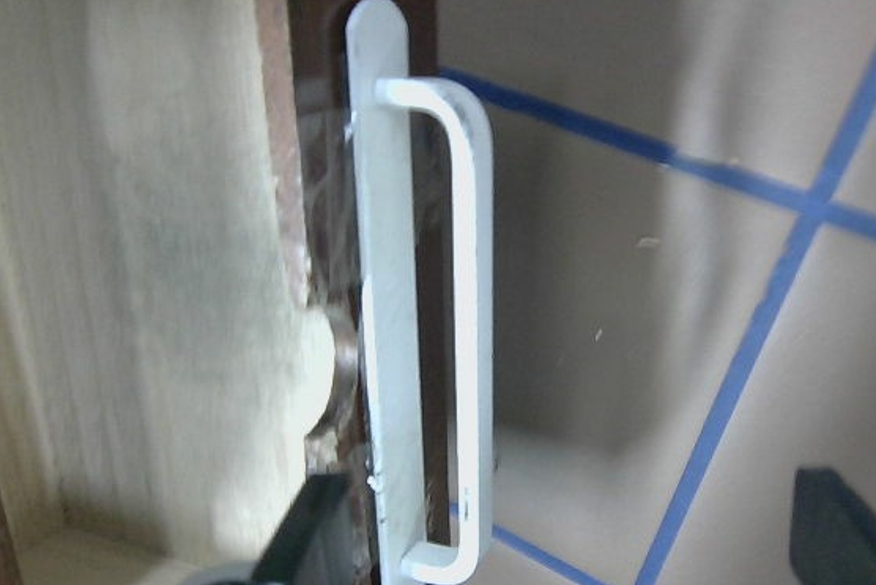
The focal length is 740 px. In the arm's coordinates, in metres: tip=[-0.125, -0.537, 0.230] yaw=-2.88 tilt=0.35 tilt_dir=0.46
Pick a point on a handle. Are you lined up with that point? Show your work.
Handle: at (457, 324)
Going straight down, the gripper lands at: (697, 276)
Error right in the picture: about -0.050 m
Error up in the picture: about 0.017 m (measured parallel to the ground, though from here the point appears below the landing spot)
Picture right, in the arm's axes = (cos(yaw), sin(yaw)) = (cos(-2.88), sin(-2.88)) = (-0.966, -0.259)
Picture up, in the arm's axes = (-sin(yaw), cos(yaw)) = (0.259, -0.966)
Move = error right * picture right + error up * picture up = -0.050 * (-0.966, -0.259) + 0.017 * (0.259, -0.966) = (0.053, -0.003) m
New position = tip + move = (-0.125, -0.537) + (0.053, -0.003) = (-0.072, -0.540) m
Distance to move = sqrt(0.053^2 + (-0.003)^2) = 0.053 m
Lined up (within 0.02 m)? 0.053 >= 0.02, so no
